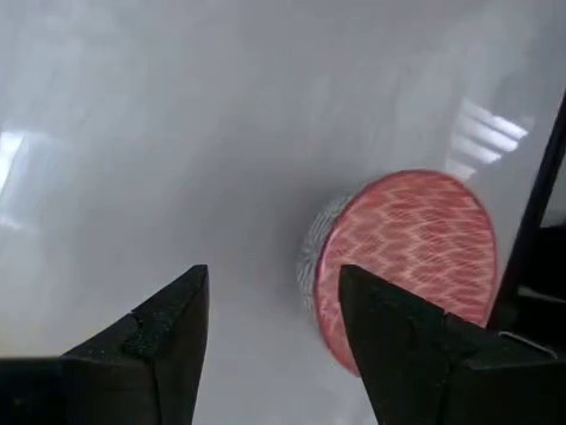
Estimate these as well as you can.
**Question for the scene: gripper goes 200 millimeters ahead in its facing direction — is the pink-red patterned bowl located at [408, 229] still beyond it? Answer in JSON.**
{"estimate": false}

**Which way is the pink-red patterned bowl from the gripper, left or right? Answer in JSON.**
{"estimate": "right"}

